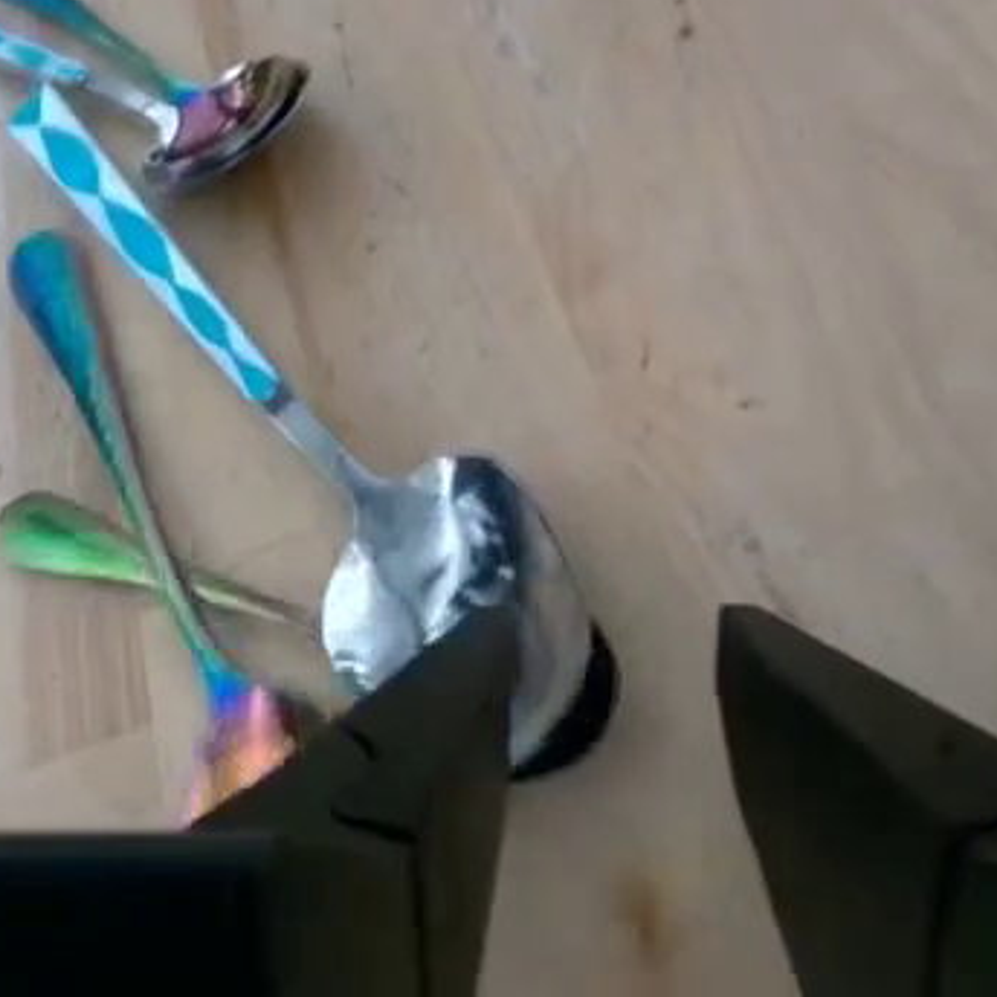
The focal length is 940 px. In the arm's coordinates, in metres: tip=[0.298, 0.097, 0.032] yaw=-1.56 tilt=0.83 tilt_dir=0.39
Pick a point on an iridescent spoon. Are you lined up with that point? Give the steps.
Iridescent spoon: at (236, 111)
Going straight down, the gripper lands at: (679, 688)
Gap right in the picture ≈ -0.079 m
Gap up in the picture ≈ 0.116 m
Picture right, in the arm's axes = (cos(yaw), sin(yaw)) = (cos(-1.56), sin(-1.56)) = (0.011, -1.000)
Picture up, in the arm's axes = (-sin(yaw), cos(yaw)) = (1.000, 0.011)
Move = gap right · picture right + gap up · picture up = -0.079 · (0.011, -1.000) + 0.116 · (1.000, 0.011) = (0.115, 0.080) m
New position = tip + move = (0.298, 0.097) + (0.115, 0.080) = (0.413, 0.177) m
Distance to move = √(0.115² + 0.080²) = 0.140 m
Lined up (within 0.02 m)? 0.140 ≥ 0.02, so no
